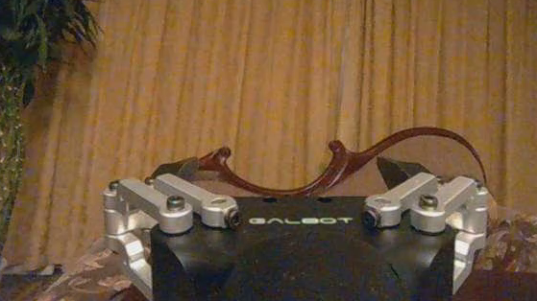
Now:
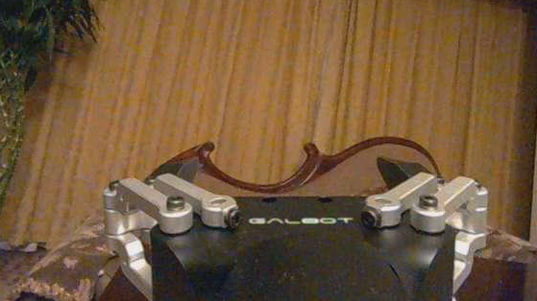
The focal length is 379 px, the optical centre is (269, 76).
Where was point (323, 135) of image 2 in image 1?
[348, 131]
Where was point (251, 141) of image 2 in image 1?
[270, 143]
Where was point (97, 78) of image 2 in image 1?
[102, 87]
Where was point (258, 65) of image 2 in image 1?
[272, 61]
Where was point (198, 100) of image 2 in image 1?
[210, 102]
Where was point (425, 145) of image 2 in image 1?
[460, 133]
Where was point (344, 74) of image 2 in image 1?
[365, 63]
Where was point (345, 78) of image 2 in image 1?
[366, 67]
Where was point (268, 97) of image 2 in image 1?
[285, 94]
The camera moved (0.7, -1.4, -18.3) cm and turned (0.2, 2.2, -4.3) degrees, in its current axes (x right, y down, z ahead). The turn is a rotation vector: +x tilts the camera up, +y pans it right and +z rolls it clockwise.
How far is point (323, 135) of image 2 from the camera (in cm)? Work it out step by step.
In image 1: (348, 131)
Lens distortion: small
Corrected for the turn = (348, 131) rotated by (-0.2, -2.2, 4.3) degrees = (329, 137)
Shift in x = 329 - 323 = 6 px, too small to triangulate
Depth by eye: about 261.1 cm
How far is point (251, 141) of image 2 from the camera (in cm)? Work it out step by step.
In image 1: (270, 143)
Lens distortion: small
Corrected for the turn = (270, 143) rotated by (-0.2, -2.2, 4.3) degrees = (250, 144)
Shift in y = 144 - 141 = 3 px, too small to triangulate
Depth by eye: about 255.7 cm
